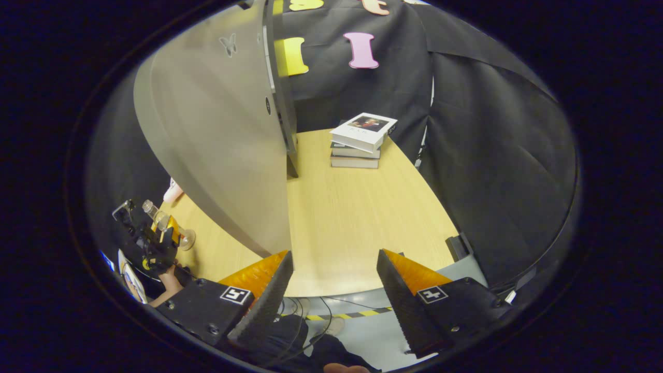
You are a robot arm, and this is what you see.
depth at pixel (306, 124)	82.0 cm
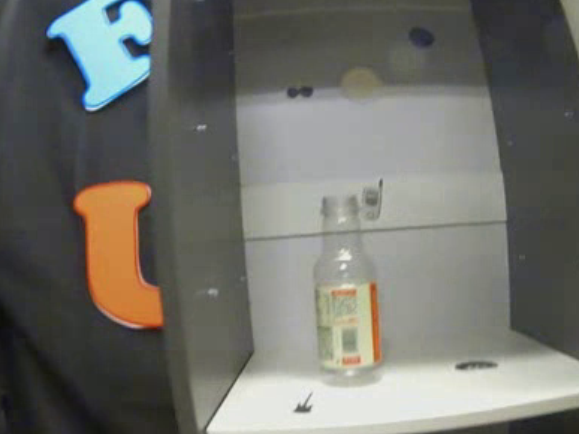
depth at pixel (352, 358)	40.9 cm
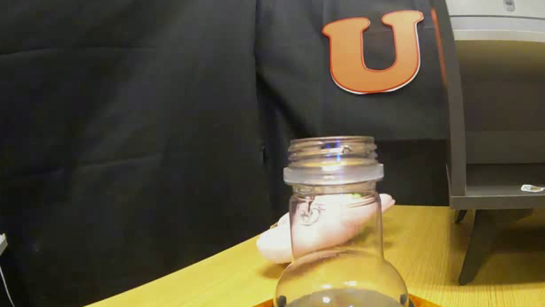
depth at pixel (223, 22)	82.0 cm
